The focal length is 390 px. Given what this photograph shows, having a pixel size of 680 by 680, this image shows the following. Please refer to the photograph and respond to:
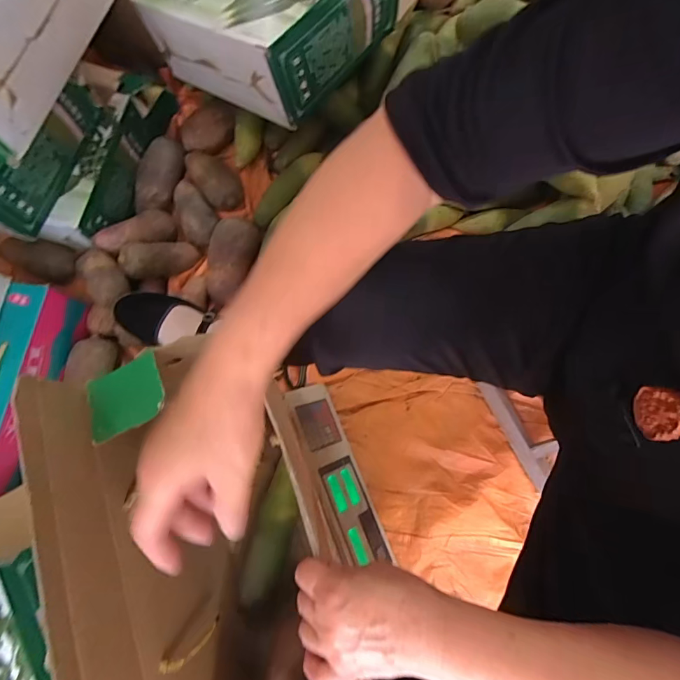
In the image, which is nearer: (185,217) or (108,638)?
(108,638)

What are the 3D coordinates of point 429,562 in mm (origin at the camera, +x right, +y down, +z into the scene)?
(146, 364, 642)

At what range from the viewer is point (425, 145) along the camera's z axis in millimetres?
236

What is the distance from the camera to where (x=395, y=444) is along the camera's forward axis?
2.236 ft

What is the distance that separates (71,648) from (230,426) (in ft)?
0.575

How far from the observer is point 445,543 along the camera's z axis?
2.123 feet

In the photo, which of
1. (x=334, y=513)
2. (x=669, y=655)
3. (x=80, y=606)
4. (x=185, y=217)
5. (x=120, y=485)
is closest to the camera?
(x=669, y=655)

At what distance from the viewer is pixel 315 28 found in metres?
0.569

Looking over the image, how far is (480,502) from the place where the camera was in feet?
2.107

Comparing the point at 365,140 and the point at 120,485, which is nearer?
the point at 365,140

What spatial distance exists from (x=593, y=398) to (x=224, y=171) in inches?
28.66

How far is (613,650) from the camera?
243 millimetres

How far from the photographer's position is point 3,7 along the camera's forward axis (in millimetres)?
460

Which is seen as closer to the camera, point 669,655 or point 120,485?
point 669,655

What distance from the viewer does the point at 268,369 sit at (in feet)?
0.766

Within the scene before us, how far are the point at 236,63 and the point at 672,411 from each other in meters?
0.699

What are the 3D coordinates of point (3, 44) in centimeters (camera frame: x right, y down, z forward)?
(-40.0, -35.1, 46.7)

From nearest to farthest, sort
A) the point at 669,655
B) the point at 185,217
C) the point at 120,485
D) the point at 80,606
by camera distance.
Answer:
the point at 669,655 → the point at 80,606 → the point at 120,485 → the point at 185,217

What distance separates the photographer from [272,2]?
0.570 meters

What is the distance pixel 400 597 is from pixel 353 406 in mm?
434

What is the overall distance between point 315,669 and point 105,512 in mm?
207

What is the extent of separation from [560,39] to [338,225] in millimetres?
136

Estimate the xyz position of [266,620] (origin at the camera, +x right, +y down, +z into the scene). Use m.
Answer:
(-0.100, 0.381, 0.534)
